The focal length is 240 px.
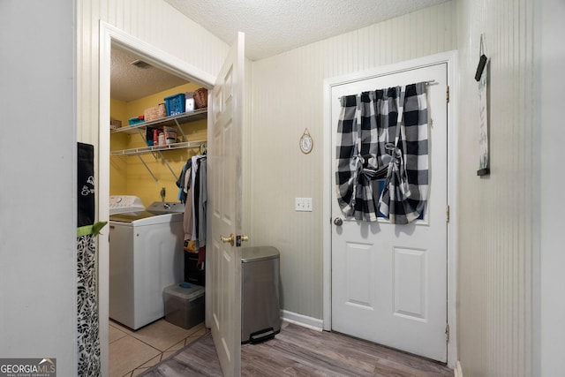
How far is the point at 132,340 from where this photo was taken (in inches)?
80.7

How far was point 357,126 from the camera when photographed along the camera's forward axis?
1.98 metres

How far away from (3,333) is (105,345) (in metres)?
1.41

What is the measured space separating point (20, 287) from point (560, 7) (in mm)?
979

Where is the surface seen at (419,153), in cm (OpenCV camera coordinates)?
(101, -26, 179)

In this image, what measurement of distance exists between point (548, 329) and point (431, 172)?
155cm

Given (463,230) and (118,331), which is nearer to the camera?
(463,230)

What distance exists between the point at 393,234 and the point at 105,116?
83.5 inches

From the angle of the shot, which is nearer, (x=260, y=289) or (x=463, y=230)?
(x=463, y=230)

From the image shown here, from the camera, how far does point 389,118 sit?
187cm

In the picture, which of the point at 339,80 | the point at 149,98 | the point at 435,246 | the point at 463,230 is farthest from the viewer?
the point at 149,98

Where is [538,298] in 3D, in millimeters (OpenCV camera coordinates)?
(474, 204, 448)

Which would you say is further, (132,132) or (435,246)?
(132,132)

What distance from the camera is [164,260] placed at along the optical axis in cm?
244

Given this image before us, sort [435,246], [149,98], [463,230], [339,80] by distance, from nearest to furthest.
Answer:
[463,230] < [435,246] < [339,80] < [149,98]

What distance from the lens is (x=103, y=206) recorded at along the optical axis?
145 centimetres

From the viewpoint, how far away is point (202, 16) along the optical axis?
1900mm

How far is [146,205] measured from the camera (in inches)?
139

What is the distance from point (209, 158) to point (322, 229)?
1198 mm

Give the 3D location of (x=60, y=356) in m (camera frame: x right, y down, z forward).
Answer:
(-0.39, 0.29, 0.42)

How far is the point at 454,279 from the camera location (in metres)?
1.69

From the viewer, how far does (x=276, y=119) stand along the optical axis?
242cm

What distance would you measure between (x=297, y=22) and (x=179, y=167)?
2.24 m
